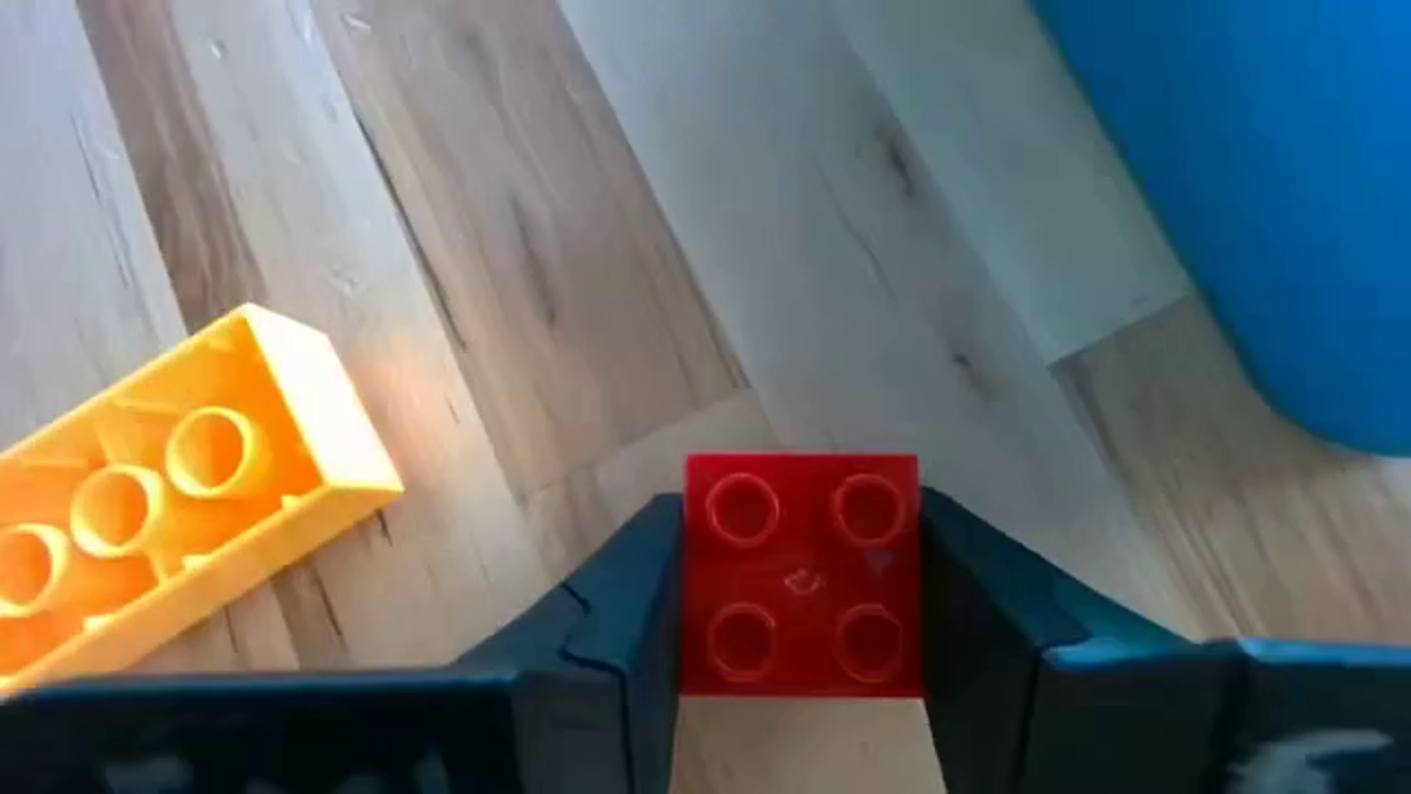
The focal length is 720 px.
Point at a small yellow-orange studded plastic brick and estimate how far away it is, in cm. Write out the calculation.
Location: (217, 464)
Edges: (92, 400), (220, 607)
Size in the image = √((220 − 92)² + (607 − 400)²) = 243 px
True size ≈ 3.6 cm
Depth = focal length × true size ÷ size in the image = 720 × 3.6 ÷ 243 = 10.7 cm
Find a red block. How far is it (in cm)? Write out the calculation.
Location: (801, 519)
Edges: (801, 455), (801, 695)
Size in the image = 695 − 455 = 240 px
True size ≈ 3.1 cm
Depth = focal length × true size ÷ size in the image = 720 × 3.1 ÷ 240 = 9.3 cm
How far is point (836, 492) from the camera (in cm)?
9.3
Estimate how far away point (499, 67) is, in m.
0.131
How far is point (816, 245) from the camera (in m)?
0.121
